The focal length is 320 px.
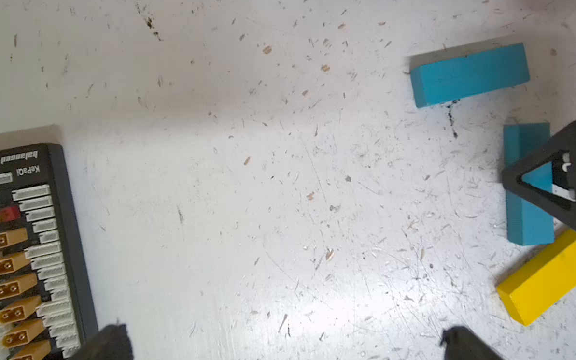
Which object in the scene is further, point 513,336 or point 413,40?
point 513,336

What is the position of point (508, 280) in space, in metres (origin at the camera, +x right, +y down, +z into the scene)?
(0.181, 0.077, 0.272)

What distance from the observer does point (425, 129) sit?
258 millimetres

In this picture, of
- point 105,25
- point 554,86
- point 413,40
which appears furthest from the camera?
point 554,86

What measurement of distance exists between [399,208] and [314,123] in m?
0.092

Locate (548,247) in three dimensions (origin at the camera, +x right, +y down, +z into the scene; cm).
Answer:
(22.0, 5.3, 27.8)

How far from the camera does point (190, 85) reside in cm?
23.0

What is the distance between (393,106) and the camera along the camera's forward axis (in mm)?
253

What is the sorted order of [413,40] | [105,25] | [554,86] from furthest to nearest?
[554,86] → [413,40] → [105,25]

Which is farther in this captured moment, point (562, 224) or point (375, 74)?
point (562, 224)

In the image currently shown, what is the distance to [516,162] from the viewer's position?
250 millimetres

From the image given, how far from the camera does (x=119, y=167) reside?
0.744 feet

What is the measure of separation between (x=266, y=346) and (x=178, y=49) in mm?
214

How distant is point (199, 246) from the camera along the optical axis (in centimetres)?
23.8

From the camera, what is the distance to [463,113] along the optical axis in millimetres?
262

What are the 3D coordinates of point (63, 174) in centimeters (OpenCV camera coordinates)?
(-15.0, -0.4, 21.6)

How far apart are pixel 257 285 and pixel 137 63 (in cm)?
17.4

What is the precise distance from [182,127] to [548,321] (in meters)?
0.337

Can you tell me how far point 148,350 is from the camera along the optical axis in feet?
0.781

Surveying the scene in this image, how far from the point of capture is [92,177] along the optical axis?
225 mm

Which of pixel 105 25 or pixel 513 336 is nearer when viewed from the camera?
pixel 105 25

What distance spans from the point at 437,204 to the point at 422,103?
0.077 meters

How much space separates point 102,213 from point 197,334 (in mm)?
106
